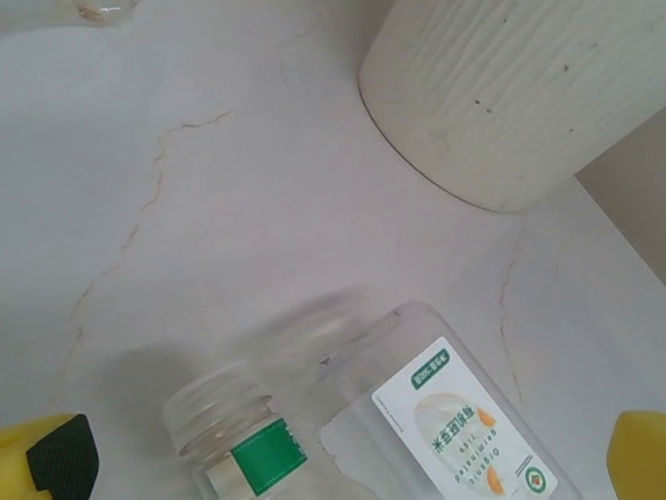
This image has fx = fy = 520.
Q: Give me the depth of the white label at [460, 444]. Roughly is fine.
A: approx. 228 mm
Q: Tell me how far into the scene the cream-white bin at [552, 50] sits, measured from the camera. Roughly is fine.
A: approx. 331 mm
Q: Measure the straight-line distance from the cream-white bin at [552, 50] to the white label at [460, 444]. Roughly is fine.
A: approx. 254 mm
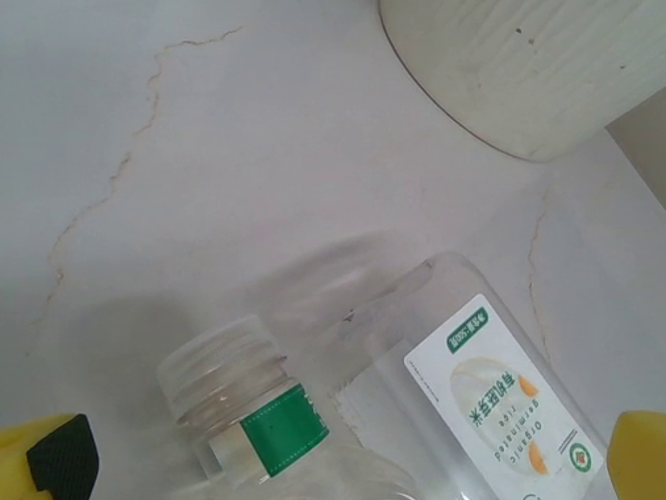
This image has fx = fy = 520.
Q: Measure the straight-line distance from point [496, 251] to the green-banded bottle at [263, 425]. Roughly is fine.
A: approx. 229 mm
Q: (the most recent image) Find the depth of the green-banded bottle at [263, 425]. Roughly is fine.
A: approx. 154 mm
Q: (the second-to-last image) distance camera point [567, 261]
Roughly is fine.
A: approx. 472 mm
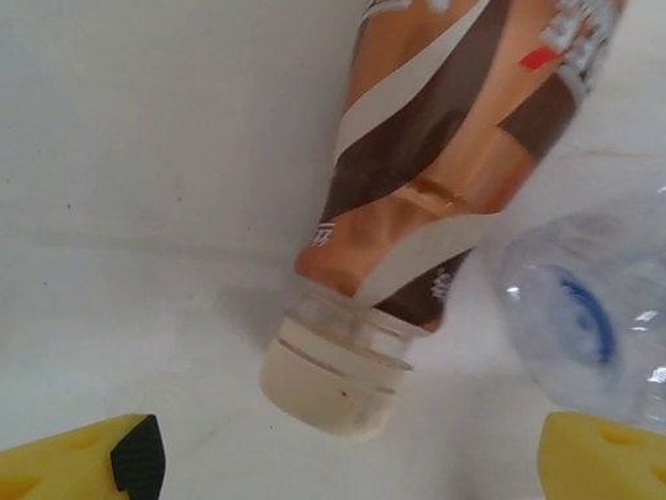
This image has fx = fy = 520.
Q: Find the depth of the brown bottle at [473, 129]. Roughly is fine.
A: approx. 104 mm
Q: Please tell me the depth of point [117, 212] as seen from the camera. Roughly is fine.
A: approx. 133 mm
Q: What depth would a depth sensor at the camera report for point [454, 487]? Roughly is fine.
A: approx. 140 mm
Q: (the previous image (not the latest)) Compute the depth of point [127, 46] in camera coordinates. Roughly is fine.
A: approx. 264 mm
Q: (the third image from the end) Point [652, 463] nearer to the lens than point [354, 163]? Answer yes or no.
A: yes
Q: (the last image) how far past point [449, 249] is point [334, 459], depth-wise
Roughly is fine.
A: approx. 26 mm
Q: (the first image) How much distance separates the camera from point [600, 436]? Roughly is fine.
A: approx. 353 mm
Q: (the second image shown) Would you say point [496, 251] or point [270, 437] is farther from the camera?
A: point [496, 251]
